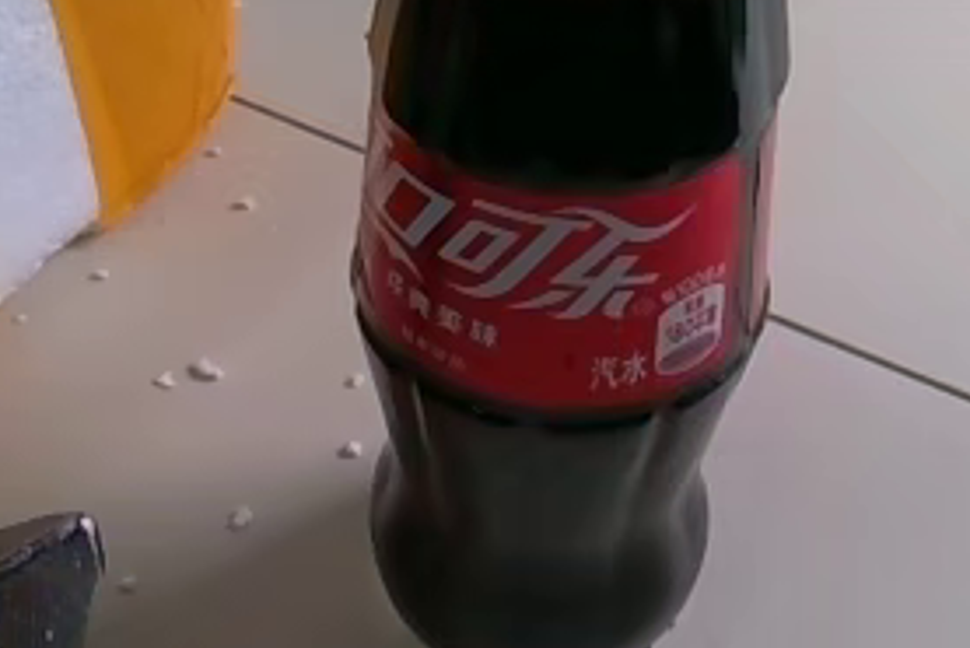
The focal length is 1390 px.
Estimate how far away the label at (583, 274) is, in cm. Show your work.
True size ≈ 4.8 cm
Edges: (360, 256), (761, 289)
Size in pixels = √((761 - 360)² + (289 - 256)²) = 402 px
Depth = focal length · true size / size in pixels = 1390 · 4.8 / 402 = 16.6 cm
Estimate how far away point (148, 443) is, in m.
0.264
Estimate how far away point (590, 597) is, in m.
0.208
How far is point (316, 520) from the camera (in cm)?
25.3
